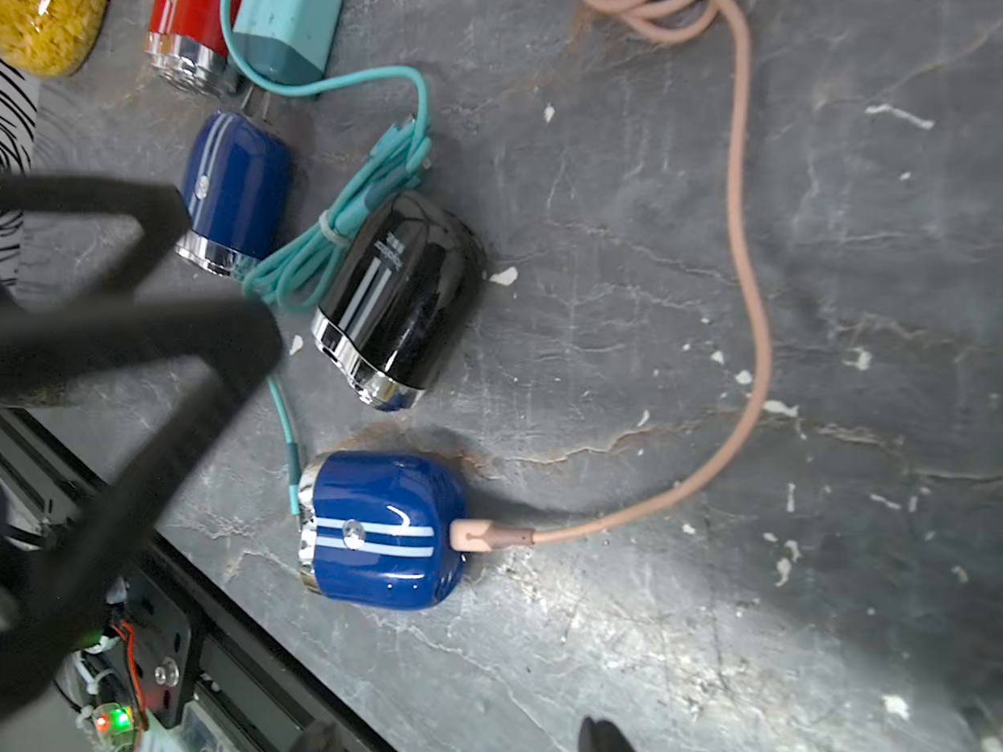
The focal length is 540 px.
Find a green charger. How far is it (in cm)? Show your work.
Pixel: (290, 9)
Edges: (241, 5), (335, 27)
Size in the image = sqrt((335 - 241)**2 + (27 - 5)**2) = 97 px
Physical size ~ 4.3 cm
Distance = focal length * physical size / size in the image = 540 * 4.3 / 97 = 23.9 cm
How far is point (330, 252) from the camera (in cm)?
24.0
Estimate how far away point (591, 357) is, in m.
0.185
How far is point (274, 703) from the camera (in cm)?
27.4
